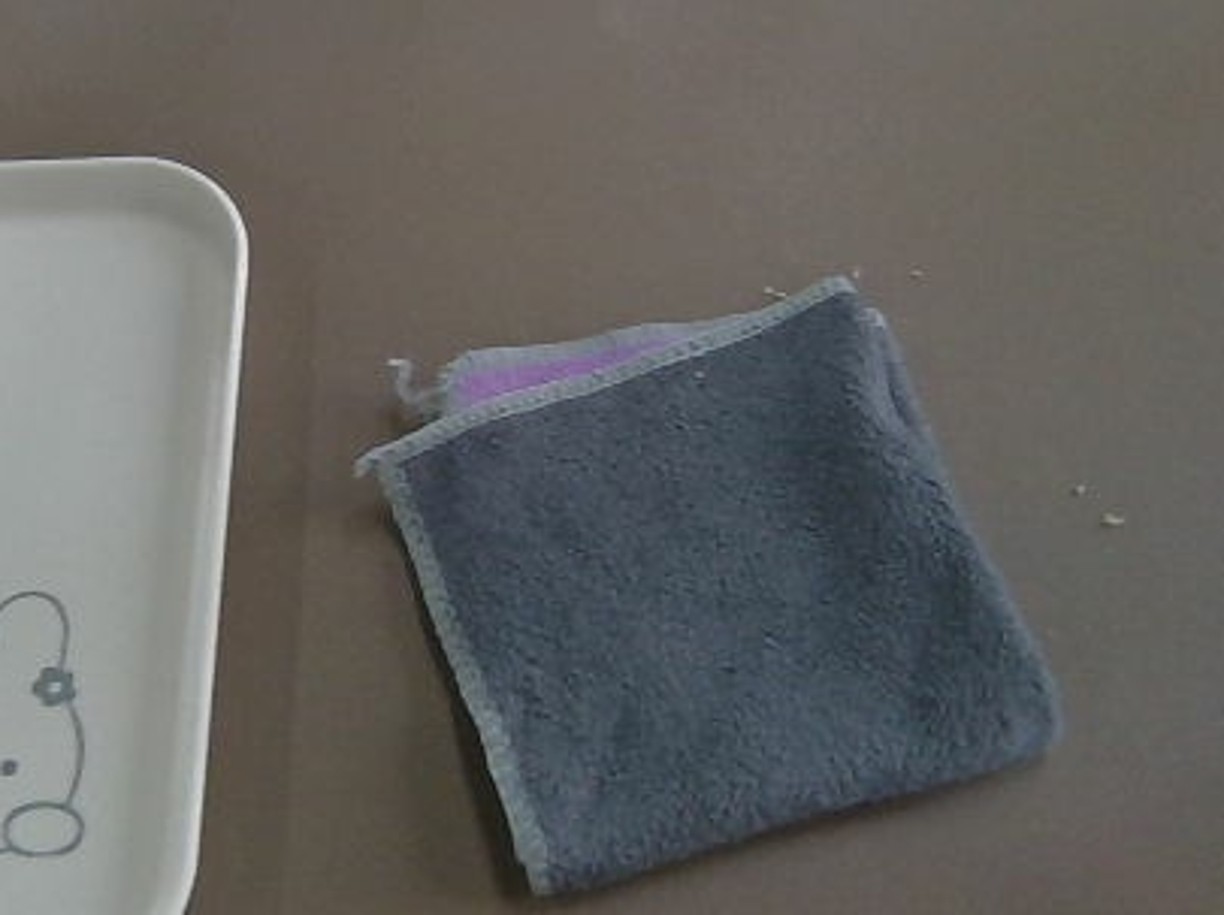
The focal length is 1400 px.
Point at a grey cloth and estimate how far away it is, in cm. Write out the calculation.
Pixel: (714, 599)
Endpoints: (454, 676), (944, 477)
Apparent size = √((944 - 454)² + (676 - 477)²) = 529 px
Actual size ≈ 12.1 cm
Depth = focal length · actual size / apparent size = 1400 · 12.1 / 529 = 32.0 cm
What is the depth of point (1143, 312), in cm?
35.3
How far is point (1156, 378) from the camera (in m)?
0.34
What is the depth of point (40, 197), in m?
0.39
